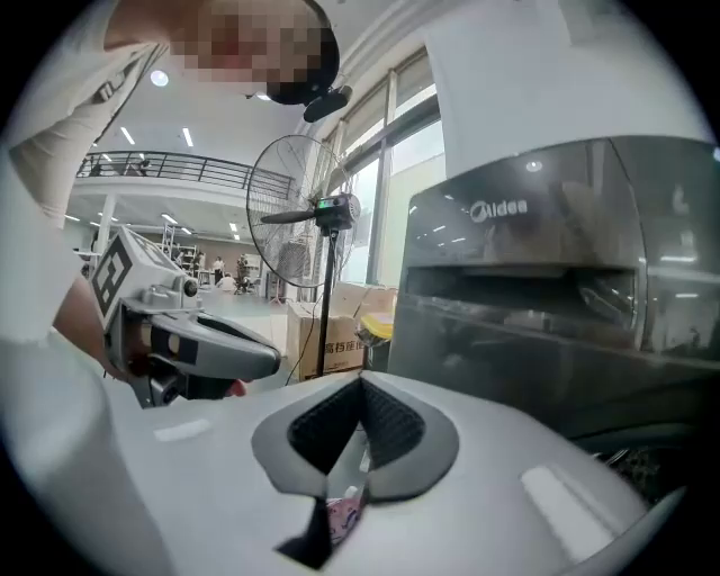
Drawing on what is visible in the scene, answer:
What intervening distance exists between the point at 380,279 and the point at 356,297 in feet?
1.87

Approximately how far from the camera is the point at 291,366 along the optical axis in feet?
3.73

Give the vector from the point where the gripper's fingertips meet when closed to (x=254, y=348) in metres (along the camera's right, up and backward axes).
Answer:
(-0.067, 0.010, -0.004)

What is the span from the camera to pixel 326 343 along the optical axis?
1.05 metres

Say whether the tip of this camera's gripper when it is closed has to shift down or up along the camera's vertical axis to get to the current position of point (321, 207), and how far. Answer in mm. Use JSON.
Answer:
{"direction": "up", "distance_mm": 418}

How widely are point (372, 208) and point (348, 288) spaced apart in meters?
1.12

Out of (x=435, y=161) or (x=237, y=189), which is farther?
(x=237, y=189)

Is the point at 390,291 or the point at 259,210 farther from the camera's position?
the point at 390,291

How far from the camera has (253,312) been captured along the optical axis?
8.421 ft

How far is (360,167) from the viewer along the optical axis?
216.4cm

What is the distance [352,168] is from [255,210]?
2.36 m

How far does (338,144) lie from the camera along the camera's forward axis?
9.810ft

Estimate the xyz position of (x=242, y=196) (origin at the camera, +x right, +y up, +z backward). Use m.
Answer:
(-2.897, 2.377, -3.593)

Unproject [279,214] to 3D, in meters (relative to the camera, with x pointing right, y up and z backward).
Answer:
(-0.301, 0.296, -0.613)

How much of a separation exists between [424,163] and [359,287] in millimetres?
1331

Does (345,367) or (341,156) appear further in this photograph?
(341,156)

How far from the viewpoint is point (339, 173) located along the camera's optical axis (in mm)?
2527

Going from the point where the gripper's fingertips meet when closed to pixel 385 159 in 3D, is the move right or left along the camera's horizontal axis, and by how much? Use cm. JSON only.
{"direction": "right", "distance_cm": 34.9}

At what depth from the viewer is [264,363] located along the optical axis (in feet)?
0.37

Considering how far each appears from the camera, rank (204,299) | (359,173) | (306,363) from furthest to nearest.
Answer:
(204,299), (359,173), (306,363)

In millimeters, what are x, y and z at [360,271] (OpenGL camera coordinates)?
(56, 211, -2049)

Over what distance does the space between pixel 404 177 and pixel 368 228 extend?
2.283ft

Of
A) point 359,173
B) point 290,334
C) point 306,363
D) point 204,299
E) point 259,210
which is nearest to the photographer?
point 259,210

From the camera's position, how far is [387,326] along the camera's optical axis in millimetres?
718

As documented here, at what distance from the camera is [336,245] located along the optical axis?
2.786 ft

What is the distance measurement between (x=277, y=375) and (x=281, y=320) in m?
1.42

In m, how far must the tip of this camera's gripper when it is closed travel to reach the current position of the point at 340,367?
1.15
